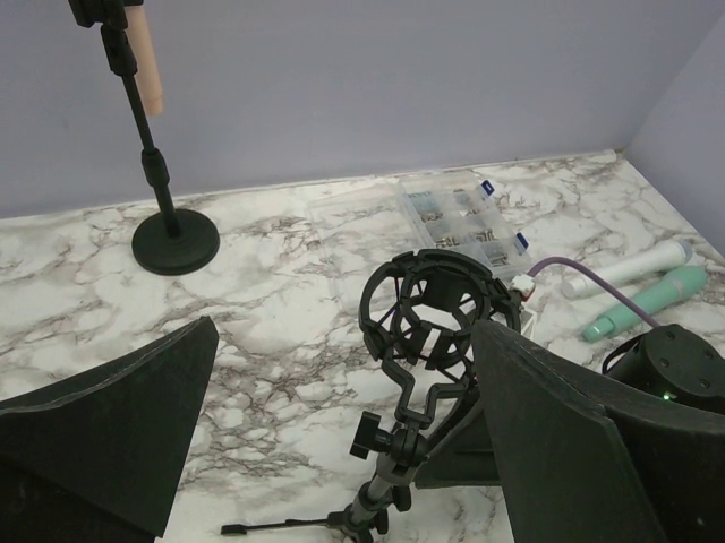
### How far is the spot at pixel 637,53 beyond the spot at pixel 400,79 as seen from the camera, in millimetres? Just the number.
98

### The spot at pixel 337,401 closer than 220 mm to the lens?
No.

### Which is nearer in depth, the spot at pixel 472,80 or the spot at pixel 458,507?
spot at pixel 458,507

